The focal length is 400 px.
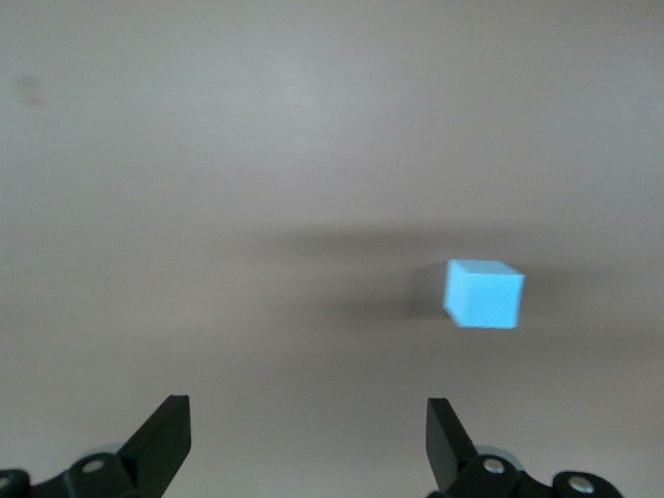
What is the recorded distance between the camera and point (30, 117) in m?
0.424

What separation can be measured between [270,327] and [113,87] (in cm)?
31.3

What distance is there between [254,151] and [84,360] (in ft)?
1.099

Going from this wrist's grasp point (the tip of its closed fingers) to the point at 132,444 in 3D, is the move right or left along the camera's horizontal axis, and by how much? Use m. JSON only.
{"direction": "left", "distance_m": 0.049}

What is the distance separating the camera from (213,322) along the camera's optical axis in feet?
1.594

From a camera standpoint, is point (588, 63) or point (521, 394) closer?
point (588, 63)

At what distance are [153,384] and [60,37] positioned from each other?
40.0cm

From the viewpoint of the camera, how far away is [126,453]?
114 millimetres

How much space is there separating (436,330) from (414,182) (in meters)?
0.183

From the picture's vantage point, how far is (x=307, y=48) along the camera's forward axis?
412mm

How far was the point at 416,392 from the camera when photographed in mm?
514

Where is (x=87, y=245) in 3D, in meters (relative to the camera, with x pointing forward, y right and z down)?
(0.460, -0.285, -0.009)

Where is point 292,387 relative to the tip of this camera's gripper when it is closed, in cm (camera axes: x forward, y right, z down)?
(34.5, -4.4, 10.8)

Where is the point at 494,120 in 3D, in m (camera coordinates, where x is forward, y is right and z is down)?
(0.433, 0.172, -0.144)

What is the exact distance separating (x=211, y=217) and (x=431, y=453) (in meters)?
0.375

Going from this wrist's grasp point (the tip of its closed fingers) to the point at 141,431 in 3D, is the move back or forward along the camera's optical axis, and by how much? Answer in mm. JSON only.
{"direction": "back", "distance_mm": 42}

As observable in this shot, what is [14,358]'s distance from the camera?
49.2cm

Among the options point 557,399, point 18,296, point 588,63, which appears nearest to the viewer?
point 588,63

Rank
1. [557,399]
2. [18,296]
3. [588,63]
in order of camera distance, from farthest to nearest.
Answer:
[557,399], [18,296], [588,63]

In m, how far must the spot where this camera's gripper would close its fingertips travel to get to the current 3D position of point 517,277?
0.317

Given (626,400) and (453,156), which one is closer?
(453,156)

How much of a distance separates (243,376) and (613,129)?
515mm

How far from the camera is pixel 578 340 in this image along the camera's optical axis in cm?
49.9

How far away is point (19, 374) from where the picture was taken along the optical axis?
0.496 m

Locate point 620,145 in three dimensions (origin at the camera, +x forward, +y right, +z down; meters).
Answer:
(0.441, 0.316, -0.119)

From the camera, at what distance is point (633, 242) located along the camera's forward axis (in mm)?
469

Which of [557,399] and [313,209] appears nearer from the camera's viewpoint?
[313,209]
